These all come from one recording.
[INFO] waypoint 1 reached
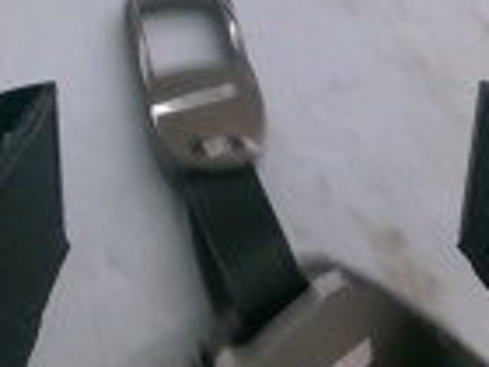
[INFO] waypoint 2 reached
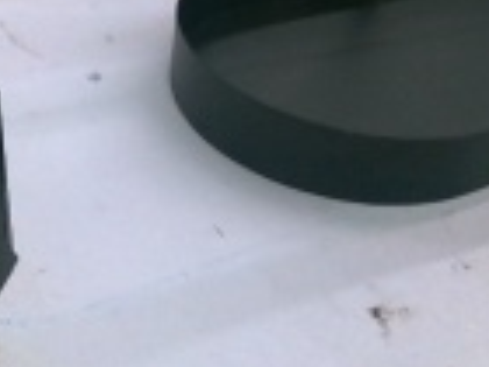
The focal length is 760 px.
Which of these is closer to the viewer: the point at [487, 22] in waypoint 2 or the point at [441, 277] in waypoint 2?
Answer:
the point at [441, 277] in waypoint 2
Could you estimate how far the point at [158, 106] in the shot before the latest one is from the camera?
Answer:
134 mm
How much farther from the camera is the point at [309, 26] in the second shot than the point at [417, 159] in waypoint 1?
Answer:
229 mm
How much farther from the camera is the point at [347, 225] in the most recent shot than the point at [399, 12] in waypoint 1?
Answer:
106 mm
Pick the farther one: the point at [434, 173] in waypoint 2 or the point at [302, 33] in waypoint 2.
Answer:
the point at [302, 33] in waypoint 2
